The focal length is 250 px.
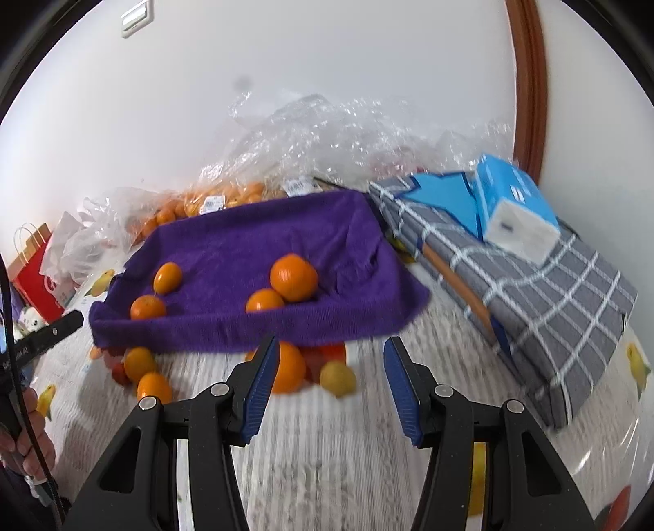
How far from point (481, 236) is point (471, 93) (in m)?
0.365

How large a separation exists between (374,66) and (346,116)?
4.72 inches

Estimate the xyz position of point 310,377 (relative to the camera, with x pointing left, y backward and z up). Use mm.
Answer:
(16, -179, -75)

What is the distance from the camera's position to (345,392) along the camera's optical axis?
0.529 feet

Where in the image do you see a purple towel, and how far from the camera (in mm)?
(253,245), 313 mm

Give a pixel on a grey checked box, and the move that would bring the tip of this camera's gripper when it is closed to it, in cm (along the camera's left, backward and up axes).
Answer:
(531,294), offset (-18.0, -4.6, 2.2)

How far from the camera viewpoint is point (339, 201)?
12.89 inches

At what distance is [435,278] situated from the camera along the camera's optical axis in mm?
229

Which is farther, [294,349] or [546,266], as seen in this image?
[546,266]

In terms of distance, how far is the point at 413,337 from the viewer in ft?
0.633

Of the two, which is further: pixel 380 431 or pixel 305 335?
pixel 305 335

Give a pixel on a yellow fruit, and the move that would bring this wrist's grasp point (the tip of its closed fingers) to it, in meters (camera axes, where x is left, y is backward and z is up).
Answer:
(337, 378), offset (-0.003, -0.030, -0.030)

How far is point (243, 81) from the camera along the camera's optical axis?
1.114 feet

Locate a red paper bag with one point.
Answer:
[32,277]

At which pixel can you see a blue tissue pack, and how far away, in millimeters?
[515,204], 188 millimeters

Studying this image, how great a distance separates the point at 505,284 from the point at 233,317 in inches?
8.31

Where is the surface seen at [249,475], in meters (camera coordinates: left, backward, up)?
(0.055, -0.122, -0.131)

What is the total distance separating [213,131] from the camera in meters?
0.395

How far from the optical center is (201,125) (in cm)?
38.4

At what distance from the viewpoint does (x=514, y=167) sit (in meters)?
0.255

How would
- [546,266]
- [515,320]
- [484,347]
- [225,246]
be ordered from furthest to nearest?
[225,246], [546,266], [484,347], [515,320]

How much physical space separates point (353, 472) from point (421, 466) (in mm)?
43
